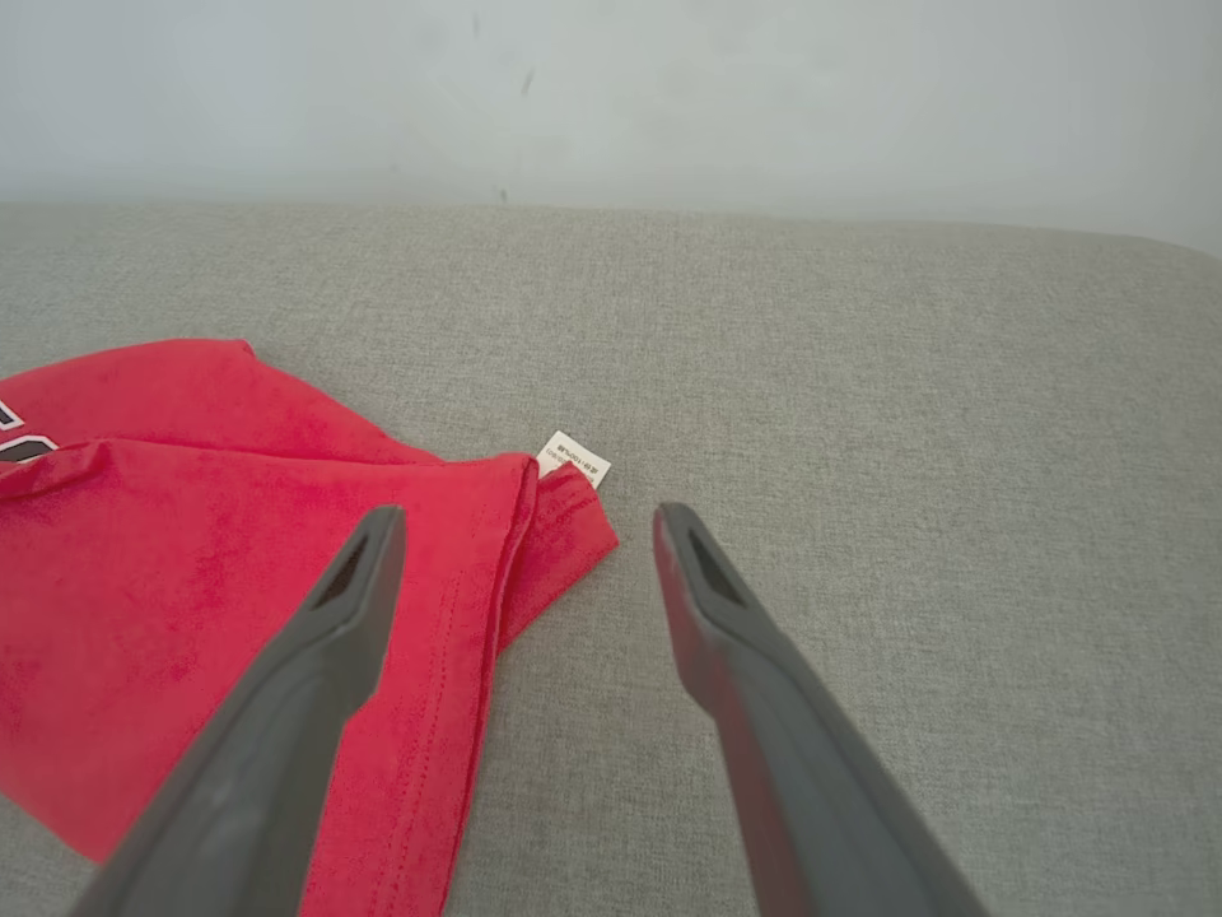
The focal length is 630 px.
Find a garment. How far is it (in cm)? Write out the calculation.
Location: (96, 517)
Edge pixels: (48, 826), (232, 343)
Apparent span = sqrt((232 - 48)**2 + (826 - 343)**2) = 517 px
Physical span ~ 18.0 cm
Distance = focal length * physical span / apparent span = 630 * 18.0 / 517 = 21.9 cm
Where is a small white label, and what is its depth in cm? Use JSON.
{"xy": [565, 450], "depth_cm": 24.6}
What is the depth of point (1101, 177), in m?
0.42
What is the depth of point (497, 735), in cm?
19.8
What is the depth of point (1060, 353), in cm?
28.0
